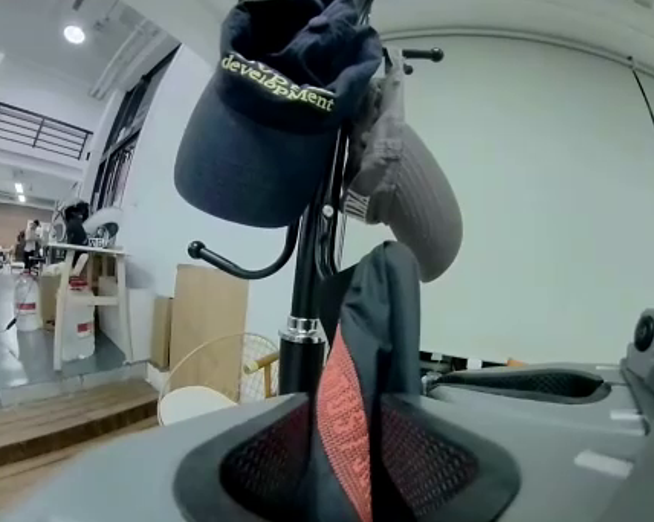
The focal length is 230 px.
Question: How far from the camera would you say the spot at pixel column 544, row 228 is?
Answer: 71.6 cm.

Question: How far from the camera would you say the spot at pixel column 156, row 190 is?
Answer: 164.8 cm.

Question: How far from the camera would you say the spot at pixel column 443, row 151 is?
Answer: 95.2 cm.

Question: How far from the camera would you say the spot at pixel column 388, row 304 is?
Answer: 11.5 cm.

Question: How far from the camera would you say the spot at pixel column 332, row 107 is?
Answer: 15.8 cm.

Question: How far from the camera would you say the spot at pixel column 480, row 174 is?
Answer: 86.6 cm.

